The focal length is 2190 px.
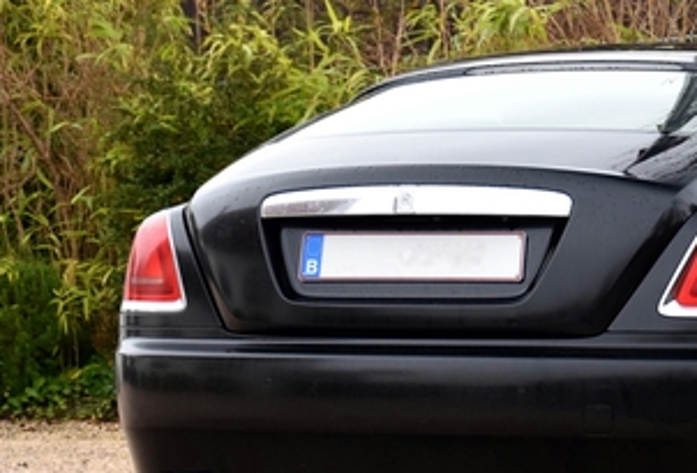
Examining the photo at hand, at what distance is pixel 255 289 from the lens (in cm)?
474

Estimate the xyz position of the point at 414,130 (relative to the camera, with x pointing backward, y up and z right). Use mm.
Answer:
(-5024, 243, 150)

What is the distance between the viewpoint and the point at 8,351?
11491 millimetres

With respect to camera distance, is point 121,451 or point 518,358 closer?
point 518,358

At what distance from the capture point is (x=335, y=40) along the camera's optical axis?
1215 centimetres

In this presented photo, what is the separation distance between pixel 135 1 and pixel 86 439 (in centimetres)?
380

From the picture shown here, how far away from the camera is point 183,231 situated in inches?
195

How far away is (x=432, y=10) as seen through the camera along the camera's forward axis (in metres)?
11.9

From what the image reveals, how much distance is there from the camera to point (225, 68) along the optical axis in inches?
433

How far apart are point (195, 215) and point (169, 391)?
42 centimetres

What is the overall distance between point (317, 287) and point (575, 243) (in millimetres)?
579

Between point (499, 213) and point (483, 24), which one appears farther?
point (483, 24)

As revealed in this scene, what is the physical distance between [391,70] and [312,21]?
1.01 meters

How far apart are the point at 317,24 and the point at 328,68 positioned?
2.83 feet

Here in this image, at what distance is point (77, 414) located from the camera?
11160 mm

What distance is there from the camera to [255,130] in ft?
35.4

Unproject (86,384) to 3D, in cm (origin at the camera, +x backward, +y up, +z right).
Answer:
(-1131, -75, -133)

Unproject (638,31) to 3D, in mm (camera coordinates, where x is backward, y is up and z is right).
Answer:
(-10279, 969, 1364)

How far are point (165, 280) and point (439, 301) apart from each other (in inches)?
28.0

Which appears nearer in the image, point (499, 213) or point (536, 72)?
point (499, 213)

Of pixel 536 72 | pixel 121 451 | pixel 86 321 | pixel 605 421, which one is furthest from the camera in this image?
pixel 86 321

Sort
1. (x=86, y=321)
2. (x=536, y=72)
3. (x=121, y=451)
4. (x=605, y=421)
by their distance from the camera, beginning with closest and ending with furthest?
(x=605, y=421) → (x=536, y=72) → (x=121, y=451) → (x=86, y=321)

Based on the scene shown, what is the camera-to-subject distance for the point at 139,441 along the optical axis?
16.0 ft
